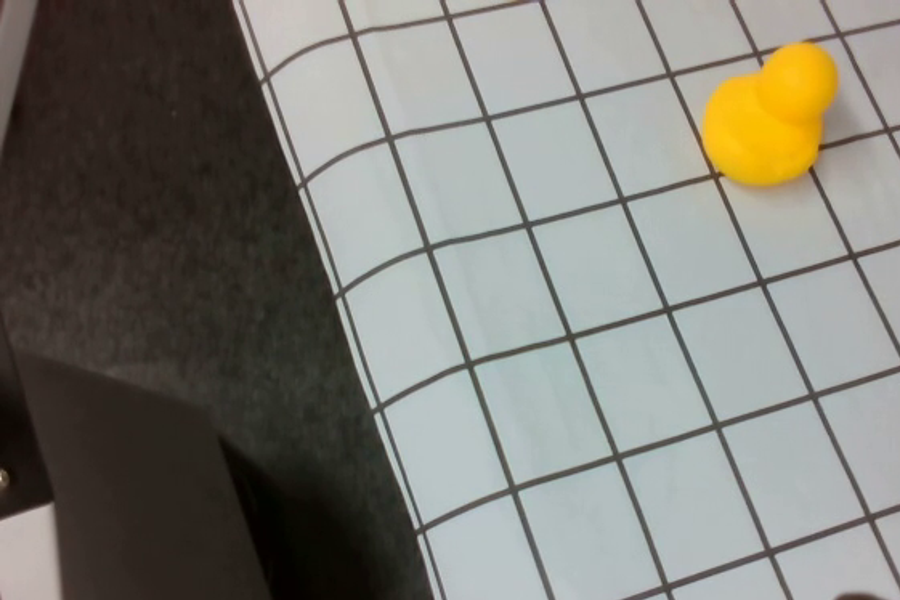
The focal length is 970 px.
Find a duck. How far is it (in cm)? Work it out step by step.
Pixel: (777, 116)
Endpoints: (712, 94), (821, 127)
Span in pixels = √((821 − 712)² + (127 − 94)²) = 114 px
Actual span ≈ 4.4 cm
Depth = focal length × actual span / span in pixels = 970 × 4.4 / 114 = 37.4 cm
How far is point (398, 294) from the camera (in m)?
0.36
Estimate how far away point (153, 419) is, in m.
0.94
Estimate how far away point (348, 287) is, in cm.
36.1
